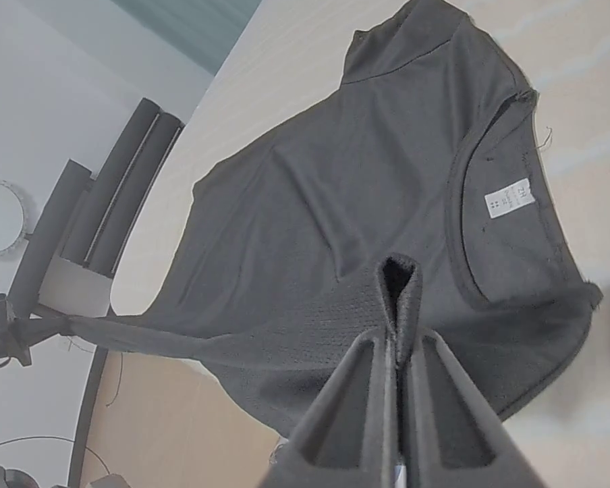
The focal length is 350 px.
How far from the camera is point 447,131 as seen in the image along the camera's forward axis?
25.2 cm

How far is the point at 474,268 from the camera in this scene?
0.198 m

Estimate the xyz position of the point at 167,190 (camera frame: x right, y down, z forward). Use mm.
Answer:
(-366, -126, 917)

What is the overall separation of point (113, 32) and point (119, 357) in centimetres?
210.9

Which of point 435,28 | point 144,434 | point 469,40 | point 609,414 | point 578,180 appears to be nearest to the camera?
point 609,414

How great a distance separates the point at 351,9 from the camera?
1.722 feet

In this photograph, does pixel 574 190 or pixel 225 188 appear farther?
pixel 225 188

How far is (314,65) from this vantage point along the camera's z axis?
1.744 ft

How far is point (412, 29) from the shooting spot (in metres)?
0.320

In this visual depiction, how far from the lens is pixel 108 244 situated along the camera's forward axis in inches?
85.38

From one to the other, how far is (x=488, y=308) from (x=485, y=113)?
0.476 feet

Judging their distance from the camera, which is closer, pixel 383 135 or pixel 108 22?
pixel 383 135

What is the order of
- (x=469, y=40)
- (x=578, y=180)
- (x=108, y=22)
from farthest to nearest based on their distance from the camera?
(x=108, y=22)
(x=469, y=40)
(x=578, y=180)

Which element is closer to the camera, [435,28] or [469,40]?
[469,40]

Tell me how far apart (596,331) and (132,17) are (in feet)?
9.641

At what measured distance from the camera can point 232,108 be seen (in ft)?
2.574

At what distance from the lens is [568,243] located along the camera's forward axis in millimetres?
162

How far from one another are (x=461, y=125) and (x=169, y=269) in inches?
22.84

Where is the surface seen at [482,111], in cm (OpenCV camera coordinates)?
(13.3, -9.7, 22.7)

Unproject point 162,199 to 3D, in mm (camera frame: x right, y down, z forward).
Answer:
(-371, -102, 907)

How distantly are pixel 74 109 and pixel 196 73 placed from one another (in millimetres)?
951

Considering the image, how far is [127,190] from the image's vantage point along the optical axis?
7.295 feet

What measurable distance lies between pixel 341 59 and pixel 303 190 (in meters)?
0.225
